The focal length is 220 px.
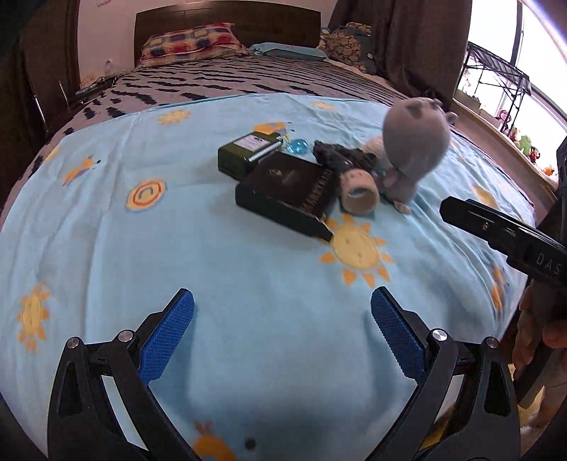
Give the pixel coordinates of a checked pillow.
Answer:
[191, 39]

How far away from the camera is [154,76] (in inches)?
26.68

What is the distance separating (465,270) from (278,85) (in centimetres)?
56.4

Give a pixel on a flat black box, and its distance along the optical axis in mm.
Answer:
(284, 188), 169 mm

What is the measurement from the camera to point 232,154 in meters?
0.19

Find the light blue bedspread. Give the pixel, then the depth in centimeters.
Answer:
(177, 248), 14.1 centimeters

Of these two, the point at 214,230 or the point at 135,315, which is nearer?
the point at 135,315

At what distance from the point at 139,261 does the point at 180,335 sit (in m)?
0.07

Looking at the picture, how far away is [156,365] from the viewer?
6.2cm

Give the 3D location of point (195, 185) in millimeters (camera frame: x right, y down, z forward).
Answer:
(-82, -40, 188)

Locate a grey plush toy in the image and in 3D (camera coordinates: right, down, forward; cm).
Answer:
(413, 149), at (11.0, -6.7, 15.3)

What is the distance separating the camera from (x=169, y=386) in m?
0.08

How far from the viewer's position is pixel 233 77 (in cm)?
54.8

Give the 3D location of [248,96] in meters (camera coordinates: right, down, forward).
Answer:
(-0.072, -0.270, 0.387)

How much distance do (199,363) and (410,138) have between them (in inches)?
8.57

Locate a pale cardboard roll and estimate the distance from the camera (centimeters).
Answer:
[358,193], 17.2 centimeters

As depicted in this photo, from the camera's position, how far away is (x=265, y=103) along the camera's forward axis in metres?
0.36

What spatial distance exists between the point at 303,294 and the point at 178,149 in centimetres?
21.9

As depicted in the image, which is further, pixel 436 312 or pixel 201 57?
pixel 201 57

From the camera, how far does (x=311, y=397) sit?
9.0 cm

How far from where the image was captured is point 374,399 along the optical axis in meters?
0.09

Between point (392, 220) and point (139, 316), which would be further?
point (392, 220)

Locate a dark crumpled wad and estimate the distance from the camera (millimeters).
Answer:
[340, 154], 202 millimeters
